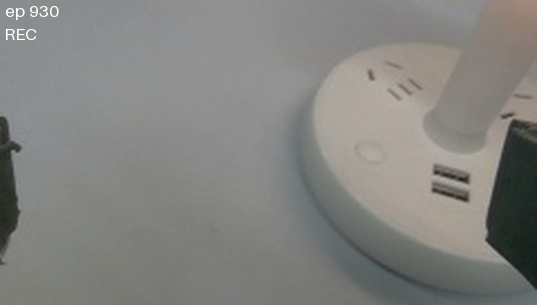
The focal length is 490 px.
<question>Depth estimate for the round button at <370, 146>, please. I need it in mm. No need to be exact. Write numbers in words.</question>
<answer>Two hundred two millimetres.</answer>
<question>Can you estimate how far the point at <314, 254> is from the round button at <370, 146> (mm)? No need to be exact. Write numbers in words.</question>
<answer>Forty-eight millimetres.</answer>
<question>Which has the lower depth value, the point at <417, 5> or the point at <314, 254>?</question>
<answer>The point at <314, 254>.</answer>
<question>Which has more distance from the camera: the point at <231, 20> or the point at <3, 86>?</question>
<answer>The point at <231, 20>.</answer>
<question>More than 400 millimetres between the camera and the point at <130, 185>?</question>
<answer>No.</answer>
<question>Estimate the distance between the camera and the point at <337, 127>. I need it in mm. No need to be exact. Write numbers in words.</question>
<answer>Two hundred seven millimetres.</answer>
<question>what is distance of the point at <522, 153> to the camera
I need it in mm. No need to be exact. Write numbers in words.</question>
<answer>Eighty-seven millimetres.</answer>
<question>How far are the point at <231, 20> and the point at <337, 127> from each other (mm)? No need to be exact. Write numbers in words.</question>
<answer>One hundred seventeen millimetres.</answer>
